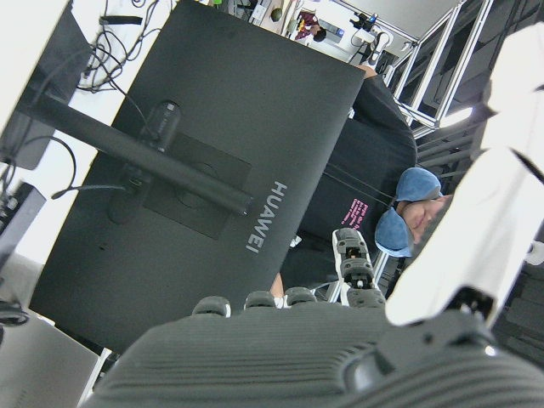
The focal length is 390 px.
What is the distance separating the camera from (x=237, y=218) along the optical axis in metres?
0.568

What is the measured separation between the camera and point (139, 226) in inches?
22.41

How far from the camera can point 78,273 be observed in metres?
0.569

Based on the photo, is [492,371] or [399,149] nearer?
[492,371]

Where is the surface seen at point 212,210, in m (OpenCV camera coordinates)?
(-0.088, 0.005, 0.567)

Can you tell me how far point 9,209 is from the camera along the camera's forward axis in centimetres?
58.8

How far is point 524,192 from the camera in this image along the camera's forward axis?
8.5 centimetres

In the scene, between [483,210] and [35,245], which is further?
[35,245]

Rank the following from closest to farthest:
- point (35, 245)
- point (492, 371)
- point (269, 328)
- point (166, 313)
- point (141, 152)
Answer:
point (492, 371) → point (269, 328) → point (141, 152) → point (166, 313) → point (35, 245)

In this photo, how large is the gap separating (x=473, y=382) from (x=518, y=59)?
0.323ft

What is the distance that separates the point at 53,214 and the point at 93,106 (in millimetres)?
214

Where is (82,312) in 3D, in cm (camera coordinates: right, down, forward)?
(-27.5, 15.2, 56.6)

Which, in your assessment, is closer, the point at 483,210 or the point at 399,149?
the point at 483,210

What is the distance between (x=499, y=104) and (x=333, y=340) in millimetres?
79

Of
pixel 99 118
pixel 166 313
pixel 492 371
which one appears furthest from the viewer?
pixel 99 118

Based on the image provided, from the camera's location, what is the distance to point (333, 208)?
1164 millimetres

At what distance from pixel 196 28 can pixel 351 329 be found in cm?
61.1

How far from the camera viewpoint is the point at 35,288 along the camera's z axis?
0.575 meters

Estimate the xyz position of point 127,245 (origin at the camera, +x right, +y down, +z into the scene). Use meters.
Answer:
(-0.210, 0.055, 0.568)

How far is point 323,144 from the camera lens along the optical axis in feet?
1.924

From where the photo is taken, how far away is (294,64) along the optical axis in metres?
0.594

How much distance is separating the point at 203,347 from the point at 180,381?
0.011 meters

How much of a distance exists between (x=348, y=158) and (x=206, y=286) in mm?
751
